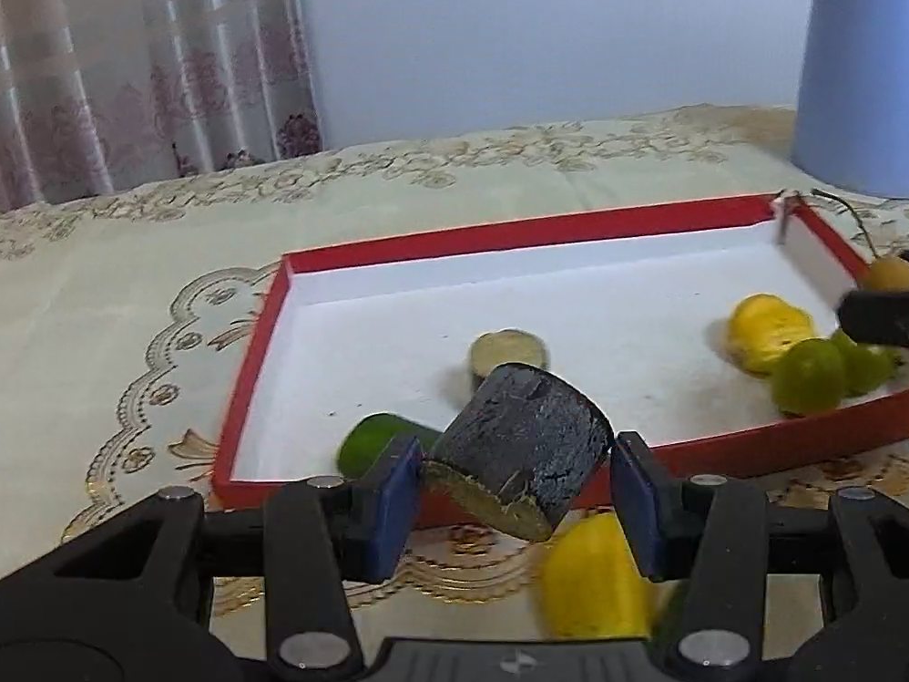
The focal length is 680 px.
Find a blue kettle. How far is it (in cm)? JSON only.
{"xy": [883, 113], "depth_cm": 47.8}
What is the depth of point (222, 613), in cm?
21.3
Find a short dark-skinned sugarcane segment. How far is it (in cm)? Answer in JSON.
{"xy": [529, 438], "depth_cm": 14.0}
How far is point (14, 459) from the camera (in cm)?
28.5
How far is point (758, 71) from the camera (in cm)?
111.8
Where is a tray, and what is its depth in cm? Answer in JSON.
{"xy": [630, 294], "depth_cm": 38.8}
